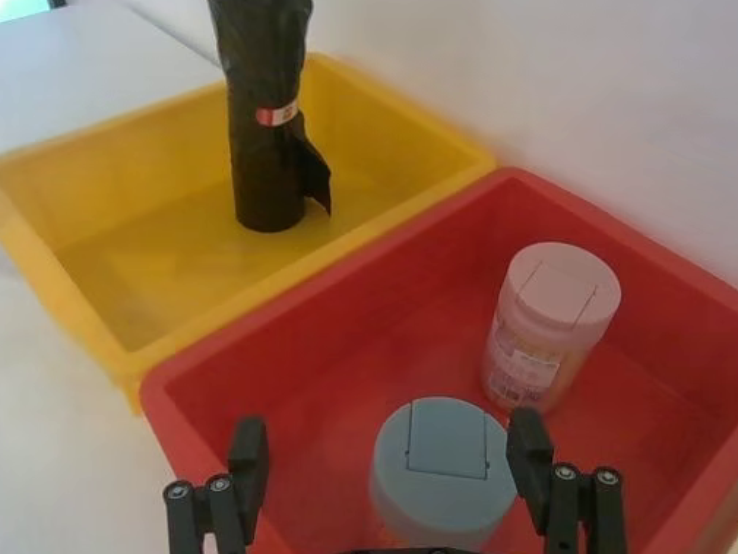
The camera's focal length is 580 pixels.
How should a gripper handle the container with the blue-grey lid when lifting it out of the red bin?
Grip it firmly around its sides and lift it straight up, keeping it upright.
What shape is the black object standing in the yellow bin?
roughly cylindrical
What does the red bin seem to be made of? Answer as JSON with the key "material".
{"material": "plastic"}
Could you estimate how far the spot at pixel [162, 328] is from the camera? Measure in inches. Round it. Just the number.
13
